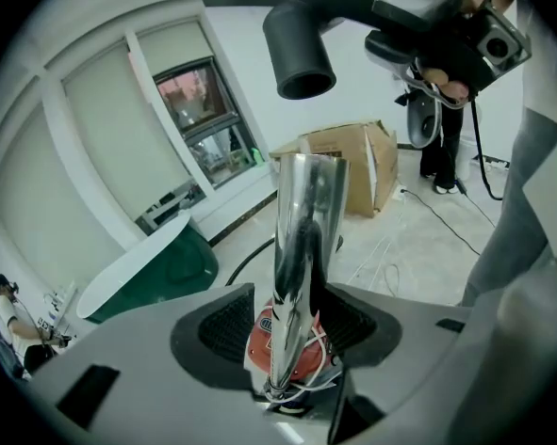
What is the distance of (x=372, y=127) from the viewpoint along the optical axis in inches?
25.31

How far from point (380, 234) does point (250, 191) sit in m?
1.31

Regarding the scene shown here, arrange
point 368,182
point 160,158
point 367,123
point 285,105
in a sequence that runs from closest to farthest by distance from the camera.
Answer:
point 367,123 → point 368,182 → point 160,158 → point 285,105

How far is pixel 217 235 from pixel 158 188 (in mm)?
777

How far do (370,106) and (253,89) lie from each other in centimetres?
157.0

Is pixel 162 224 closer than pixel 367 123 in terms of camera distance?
No

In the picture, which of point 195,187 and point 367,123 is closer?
point 367,123

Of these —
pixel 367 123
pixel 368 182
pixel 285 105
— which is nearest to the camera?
pixel 367 123

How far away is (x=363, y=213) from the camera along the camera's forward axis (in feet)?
3.20

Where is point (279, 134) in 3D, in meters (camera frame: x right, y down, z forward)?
(0.003, -1.036, 1.487)

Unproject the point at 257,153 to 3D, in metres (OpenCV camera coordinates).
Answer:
(-0.253, -0.818, 1.577)

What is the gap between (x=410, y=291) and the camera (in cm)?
51.0

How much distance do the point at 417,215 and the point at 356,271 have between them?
63.9 cm

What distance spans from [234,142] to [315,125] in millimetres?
1144

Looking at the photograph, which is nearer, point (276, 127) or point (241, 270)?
point (241, 270)

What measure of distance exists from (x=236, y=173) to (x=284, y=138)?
0.72m

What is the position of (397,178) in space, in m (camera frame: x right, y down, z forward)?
(1.187, -0.432, 1.120)

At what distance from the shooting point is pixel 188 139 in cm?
122.8

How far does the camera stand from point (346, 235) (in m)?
0.94

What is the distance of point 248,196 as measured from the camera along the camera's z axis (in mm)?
1562

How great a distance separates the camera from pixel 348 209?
1077 millimetres

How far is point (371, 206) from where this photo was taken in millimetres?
875

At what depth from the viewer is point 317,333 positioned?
0.891 ft
